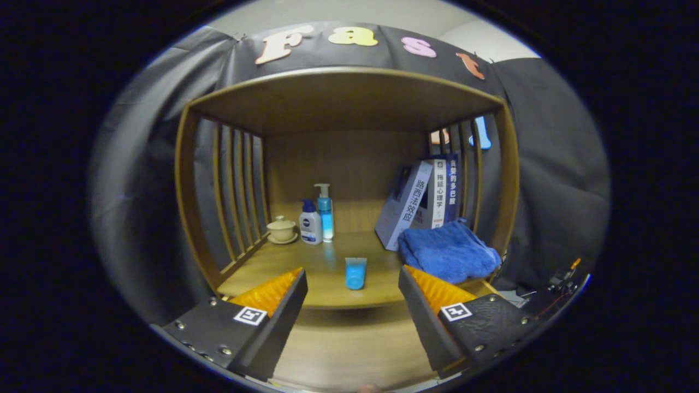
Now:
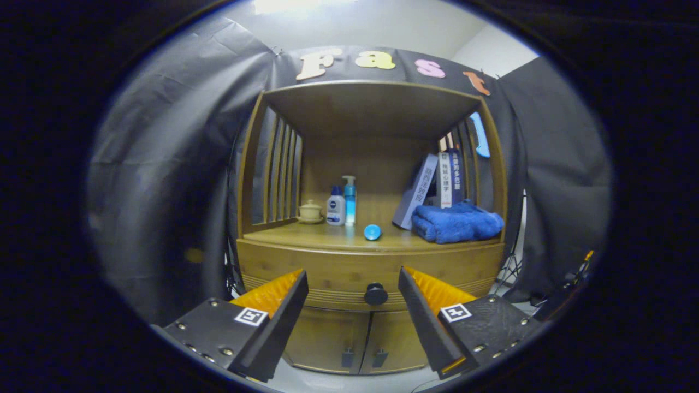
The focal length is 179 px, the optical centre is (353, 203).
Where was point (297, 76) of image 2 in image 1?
[257, 60]
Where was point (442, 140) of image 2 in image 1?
[435, 133]
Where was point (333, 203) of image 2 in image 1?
[306, 221]
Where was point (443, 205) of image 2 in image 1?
[434, 223]
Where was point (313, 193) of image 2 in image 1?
[282, 203]
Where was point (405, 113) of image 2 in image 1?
[394, 108]
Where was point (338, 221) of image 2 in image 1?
[314, 240]
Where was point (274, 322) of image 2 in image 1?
on the gripper
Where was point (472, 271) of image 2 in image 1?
hidden
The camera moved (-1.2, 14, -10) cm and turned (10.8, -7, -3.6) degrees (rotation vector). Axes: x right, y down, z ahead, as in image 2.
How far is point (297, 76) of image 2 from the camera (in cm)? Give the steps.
Match in image 1: (257, 60)
Lens distortion: too large to triangulate
Depth by eye ≈ 72.0 cm
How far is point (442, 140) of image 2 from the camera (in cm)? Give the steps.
Match in image 1: (435, 133)
Lens distortion: too large to triangulate
Depth by eye ≈ 59.8 cm
